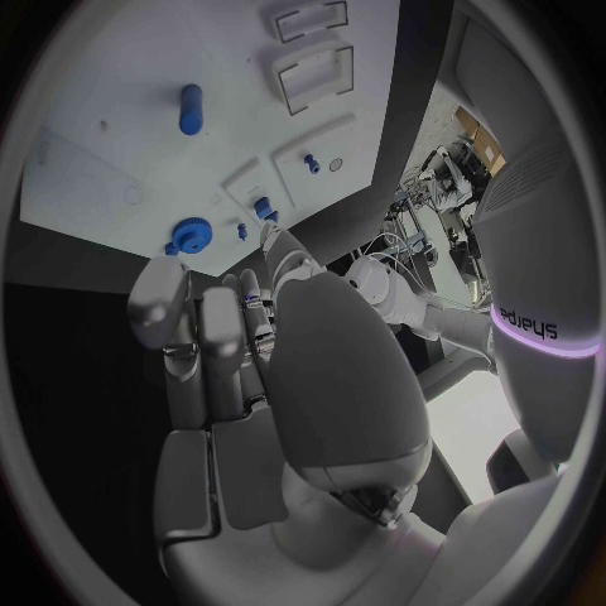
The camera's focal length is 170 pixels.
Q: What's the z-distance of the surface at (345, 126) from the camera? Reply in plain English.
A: In this image, the depth of the surface at (345, 126) is roughly 16.1 centimetres.
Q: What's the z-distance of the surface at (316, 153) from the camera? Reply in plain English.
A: In this image, the depth of the surface at (316, 153) is roughly 18.7 centimetres.
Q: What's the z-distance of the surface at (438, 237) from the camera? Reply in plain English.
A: In this image, the depth of the surface at (438, 237) is roughly 222.7 centimetres.
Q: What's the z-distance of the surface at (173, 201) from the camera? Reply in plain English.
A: In this image, the depth of the surface at (173, 201) is roughly 15.5 centimetres.
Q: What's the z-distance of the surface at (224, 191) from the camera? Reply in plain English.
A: In this image, the depth of the surface at (224, 191) is roughly 18.7 centimetres.
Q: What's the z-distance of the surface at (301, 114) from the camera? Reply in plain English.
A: In this image, the depth of the surface at (301, 114) is roughly 13.7 centimetres.
